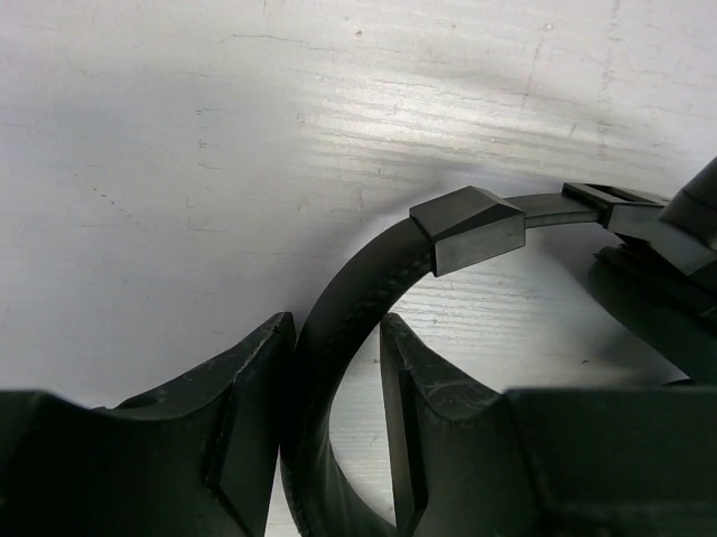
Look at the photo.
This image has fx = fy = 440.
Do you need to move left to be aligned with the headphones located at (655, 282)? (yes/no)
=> No
